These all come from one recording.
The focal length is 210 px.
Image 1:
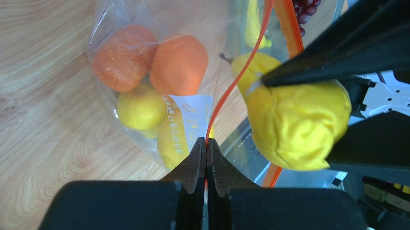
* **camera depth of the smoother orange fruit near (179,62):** 21.6 cm.
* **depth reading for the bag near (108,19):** 26.1 cm.
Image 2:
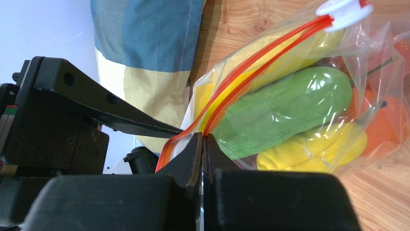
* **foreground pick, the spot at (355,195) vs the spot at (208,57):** The spot at (355,195).
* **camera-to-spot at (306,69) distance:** 15.6 cm.
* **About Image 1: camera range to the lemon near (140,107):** 23.8 cm.
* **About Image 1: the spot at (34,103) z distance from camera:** 24.1 cm.
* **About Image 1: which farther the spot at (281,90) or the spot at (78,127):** The spot at (78,127).
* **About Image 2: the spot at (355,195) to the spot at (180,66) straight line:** 34.0 cm.
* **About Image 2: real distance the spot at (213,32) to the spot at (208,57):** 5.0 cm.
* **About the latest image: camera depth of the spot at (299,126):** 16.2 cm.
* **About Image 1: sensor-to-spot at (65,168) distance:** 27.7 cm.
